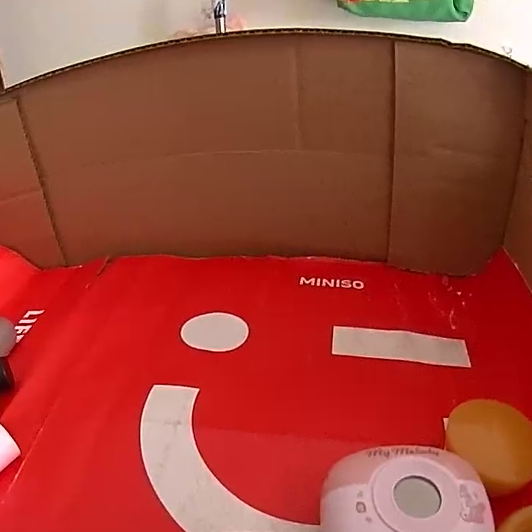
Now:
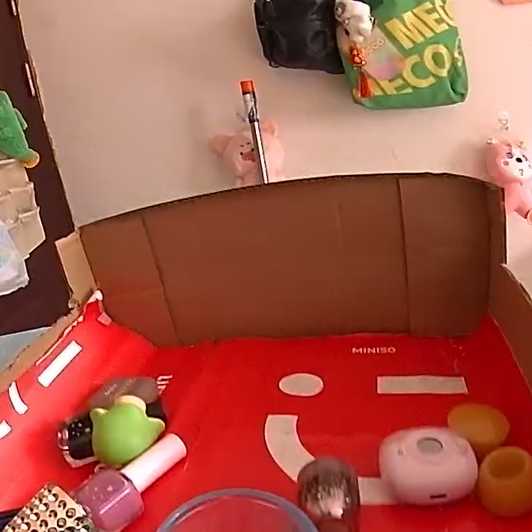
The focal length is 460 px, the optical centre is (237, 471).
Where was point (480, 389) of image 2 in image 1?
[491, 367]
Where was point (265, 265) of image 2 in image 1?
[180, 155]
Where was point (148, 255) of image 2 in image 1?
[23, 147]
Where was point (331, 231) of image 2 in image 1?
[281, 109]
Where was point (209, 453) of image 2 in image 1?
[54, 453]
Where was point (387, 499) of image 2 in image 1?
out of view
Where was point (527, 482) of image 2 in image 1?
out of view
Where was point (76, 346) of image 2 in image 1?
out of view
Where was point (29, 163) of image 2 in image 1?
out of view
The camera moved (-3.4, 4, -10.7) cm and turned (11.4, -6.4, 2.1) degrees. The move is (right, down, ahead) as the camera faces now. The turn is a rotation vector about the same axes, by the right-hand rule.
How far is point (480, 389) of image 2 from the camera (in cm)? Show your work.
Match in image 1: (491, 367)
Lens distortion: too large to triangulate
Depth by eye: about 28.1 cm
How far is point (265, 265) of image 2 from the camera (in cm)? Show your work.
Match in image 1: (180, 155)
Lens distortion: too large to triangulate
Depth by eye: about 34.7 cm
